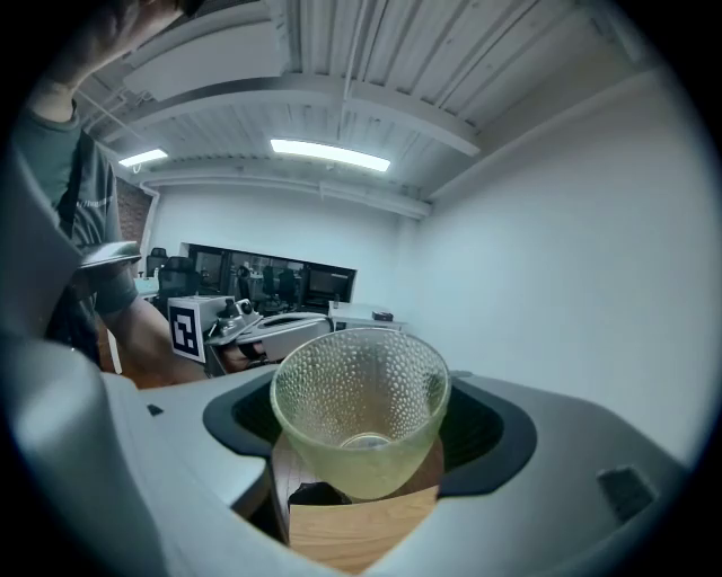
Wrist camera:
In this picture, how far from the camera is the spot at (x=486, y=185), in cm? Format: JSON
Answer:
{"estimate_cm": 111.5}
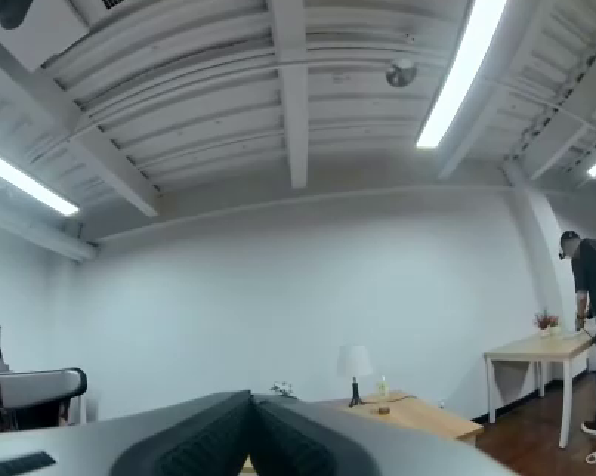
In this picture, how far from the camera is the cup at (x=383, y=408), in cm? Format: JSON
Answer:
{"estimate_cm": 77.9}
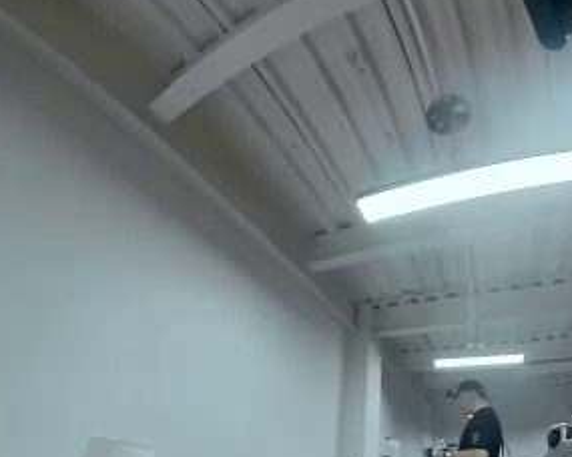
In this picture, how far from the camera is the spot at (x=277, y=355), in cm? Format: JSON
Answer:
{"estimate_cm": 179.7}
